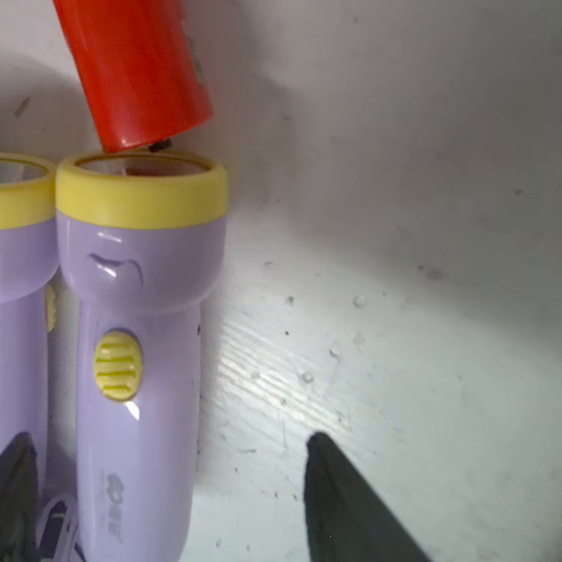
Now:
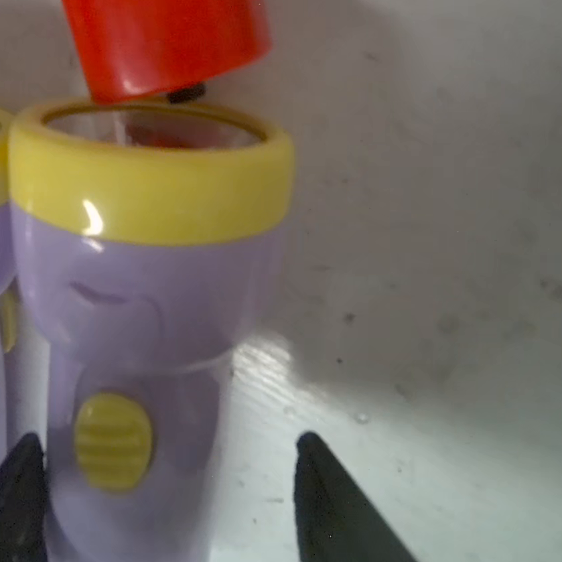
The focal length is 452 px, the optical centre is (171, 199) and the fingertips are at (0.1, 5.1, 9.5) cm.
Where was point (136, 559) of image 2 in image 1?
[135, 451]
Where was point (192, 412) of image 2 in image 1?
[168, 342]
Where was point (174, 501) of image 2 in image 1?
[159, 406]
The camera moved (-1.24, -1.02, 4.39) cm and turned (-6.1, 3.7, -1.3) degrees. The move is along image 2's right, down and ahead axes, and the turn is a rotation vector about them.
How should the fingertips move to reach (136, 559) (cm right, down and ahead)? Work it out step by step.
Same point in image 1: (135, 451)
Lens distortion: small
Corrected for the turn = (135, 451) rotated by (6.1, -3.7, 1.3) degrees = (103, 392)
Disparity in y = 392 - 559 = -167 px
Pixels from centre = 392 - 199 = 193 px
Depth = (focal length · move down - pixels from centre · move ahead) / disparity = (452 · (-1.02) - 193 · 4.39) / (-167) = (-461.04 - 847.27) / (-167) = -1308.31 / (-167) = 7.8 cm
Right of the camera ≈ -0.6 cm
Down from the camera ≈ 5.8 cm
Offset = (right, down, depth) - fingertips = (-0.6, 5.8, 7.8) - (0.1, 5.1, 9.5) = (-0.7, 0.7, -1.7) cm
Is that point where the fingertips would close? yes
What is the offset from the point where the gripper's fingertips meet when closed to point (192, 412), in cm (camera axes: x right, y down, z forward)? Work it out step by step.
Same point in image 1: (168, 342)
Lens distortion: small
Corrected for the turn = (168, 342) rotated by (6.1, -3.7, 1.3) degrees = (137, 290)
Disparity in y = 290 - 412 = -122 px
Pixels from centre = 290 - 199 = 91 px
Depth = (focal length · move down - pixels from centre · move ahead) / disparity = (452 · (-1.02) - 91 · 4.39) / (-122) = (-461.04 - 399.49) / (-122) = -860.53 / (-122) = 7.1 cm
Right of the camera ≈ 0.3 cm
Down from the camera ≈ 3.1 cm
Offset = (right, down, depth) - fingertips = (0.3, 3.1, 7.1) - (0.1, 5.1, 9.5) = (0.2, -2.0, -2.4) cm
Is that point where the fingertips would close? no
